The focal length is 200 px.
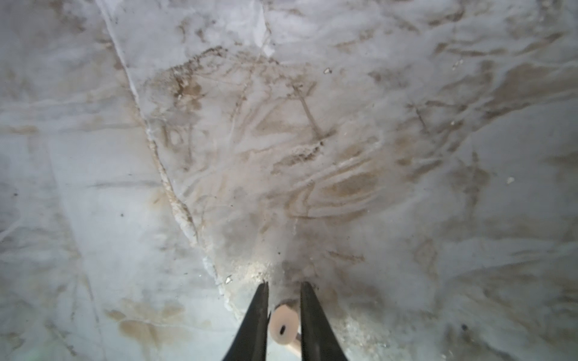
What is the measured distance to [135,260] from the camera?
13.2 cm

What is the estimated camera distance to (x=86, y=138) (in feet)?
0.460

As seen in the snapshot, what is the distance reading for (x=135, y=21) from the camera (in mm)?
135

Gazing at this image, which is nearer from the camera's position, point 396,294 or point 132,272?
point 396,294

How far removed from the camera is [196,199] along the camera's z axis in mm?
125

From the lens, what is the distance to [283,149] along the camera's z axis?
4.59 inches

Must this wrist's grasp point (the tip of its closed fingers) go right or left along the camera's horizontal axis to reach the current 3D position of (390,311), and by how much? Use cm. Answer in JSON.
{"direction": "right", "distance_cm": 5.7}

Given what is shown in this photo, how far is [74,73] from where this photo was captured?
0.468 feet

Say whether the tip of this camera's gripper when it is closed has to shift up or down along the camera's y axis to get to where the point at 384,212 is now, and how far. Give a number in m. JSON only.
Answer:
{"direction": "up", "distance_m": 0.034}

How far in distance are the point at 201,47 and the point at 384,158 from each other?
0.126 meters

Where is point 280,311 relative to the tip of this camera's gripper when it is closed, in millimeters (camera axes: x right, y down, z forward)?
(-1, 19, 18)

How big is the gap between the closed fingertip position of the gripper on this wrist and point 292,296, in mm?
24

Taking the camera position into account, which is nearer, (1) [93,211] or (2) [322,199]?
(2) [322,199]

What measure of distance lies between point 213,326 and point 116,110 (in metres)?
0.146

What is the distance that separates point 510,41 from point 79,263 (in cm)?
28.1

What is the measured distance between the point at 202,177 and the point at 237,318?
8.1cm

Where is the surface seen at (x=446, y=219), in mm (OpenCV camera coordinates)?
(82, 19, 102)

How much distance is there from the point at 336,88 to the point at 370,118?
2.4 cm

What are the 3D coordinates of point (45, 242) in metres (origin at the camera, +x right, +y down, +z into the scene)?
(-0.171, 0.043, 0.145)

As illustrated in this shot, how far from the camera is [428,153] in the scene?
10.4 cm

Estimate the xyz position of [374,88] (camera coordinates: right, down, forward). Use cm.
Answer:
(4.9, -4.5, 10.9)

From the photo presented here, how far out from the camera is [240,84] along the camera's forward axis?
0.399 ft

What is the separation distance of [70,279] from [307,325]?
0.173 metres

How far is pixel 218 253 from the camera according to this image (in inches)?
4.81

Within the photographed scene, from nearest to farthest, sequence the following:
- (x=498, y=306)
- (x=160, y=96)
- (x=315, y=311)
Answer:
(x=315, y=311) < (x=498, y=306) < (x=160, y=96)

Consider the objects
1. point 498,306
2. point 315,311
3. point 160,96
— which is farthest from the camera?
point 160,96
